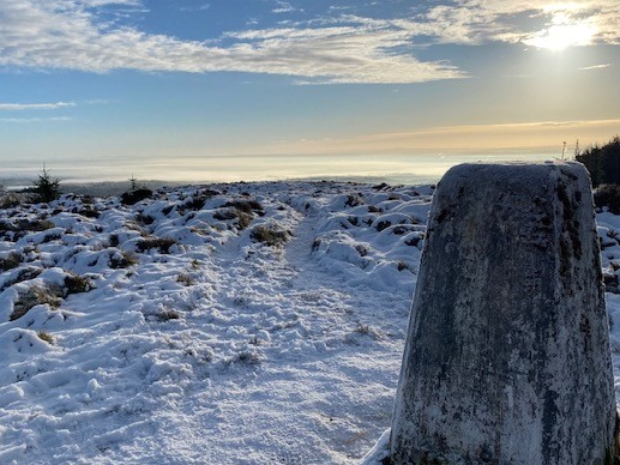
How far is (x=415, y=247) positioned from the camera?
1149 cm

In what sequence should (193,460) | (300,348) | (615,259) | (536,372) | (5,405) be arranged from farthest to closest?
(615,259) > (300,348) > (5,405) > (193,460) > (536,372)

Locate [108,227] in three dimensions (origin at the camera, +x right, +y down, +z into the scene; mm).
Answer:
(-6578, -171, 14137)

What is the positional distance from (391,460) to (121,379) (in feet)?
11.5

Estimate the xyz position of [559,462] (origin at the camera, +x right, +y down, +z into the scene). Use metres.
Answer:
(1.57, 1.45, 2.88)

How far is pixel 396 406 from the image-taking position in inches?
138

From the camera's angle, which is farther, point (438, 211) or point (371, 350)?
point (371, 350)

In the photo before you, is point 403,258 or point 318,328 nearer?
point 318,328

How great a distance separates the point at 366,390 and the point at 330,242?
6852 millimetres

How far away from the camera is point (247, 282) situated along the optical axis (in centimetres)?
941

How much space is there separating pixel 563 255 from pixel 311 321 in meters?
4.92

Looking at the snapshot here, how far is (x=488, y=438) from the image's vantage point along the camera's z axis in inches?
118

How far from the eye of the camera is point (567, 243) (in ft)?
9.68

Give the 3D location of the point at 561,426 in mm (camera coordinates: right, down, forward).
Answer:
(1578, 1222, 2871)

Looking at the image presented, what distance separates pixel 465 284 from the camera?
3064 mm

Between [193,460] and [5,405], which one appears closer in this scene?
[193,460]

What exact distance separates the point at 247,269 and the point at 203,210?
6221 mm

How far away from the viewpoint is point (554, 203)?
9.65 feet

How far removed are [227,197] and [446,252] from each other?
53.4 ft

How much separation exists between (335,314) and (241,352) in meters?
2.16

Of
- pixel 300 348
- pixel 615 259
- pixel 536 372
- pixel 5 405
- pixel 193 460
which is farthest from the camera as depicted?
pixel 615 259

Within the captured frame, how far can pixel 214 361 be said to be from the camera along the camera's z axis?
5.90m

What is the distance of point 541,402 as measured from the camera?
9.34ft
